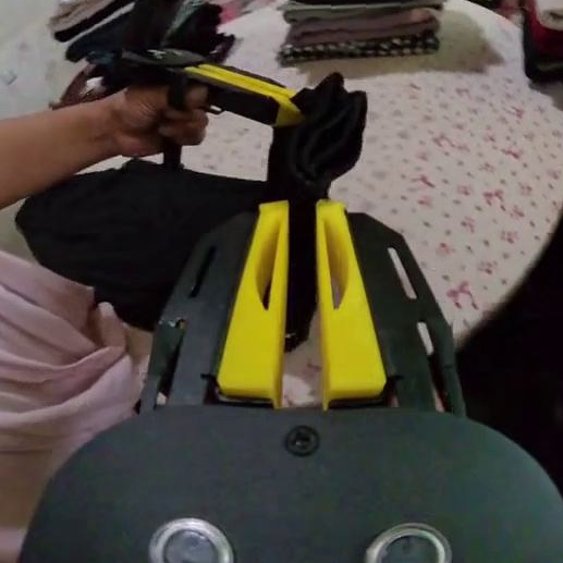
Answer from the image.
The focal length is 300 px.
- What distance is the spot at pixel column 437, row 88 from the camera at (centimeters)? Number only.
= 49
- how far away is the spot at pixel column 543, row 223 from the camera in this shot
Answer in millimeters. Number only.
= 326
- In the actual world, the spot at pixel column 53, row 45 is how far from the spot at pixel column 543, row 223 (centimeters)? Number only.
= 328
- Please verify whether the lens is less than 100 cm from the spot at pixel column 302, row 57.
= Yes
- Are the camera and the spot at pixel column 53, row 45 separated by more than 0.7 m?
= Yes
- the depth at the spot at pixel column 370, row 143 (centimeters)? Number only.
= 49
